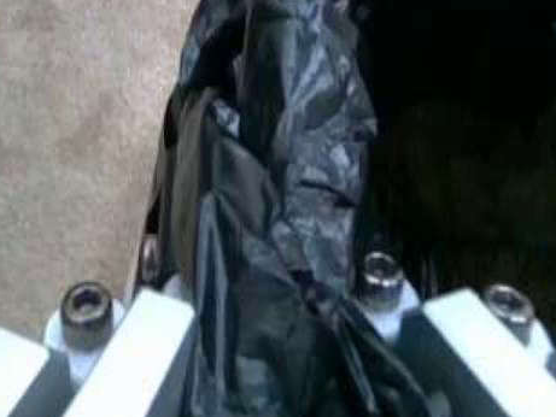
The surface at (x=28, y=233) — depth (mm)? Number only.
413
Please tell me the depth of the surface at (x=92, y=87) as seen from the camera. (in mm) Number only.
482
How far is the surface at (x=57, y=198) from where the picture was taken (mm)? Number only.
433
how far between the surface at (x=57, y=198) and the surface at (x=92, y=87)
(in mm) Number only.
87
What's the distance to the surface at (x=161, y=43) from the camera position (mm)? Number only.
533
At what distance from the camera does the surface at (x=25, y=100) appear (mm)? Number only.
447
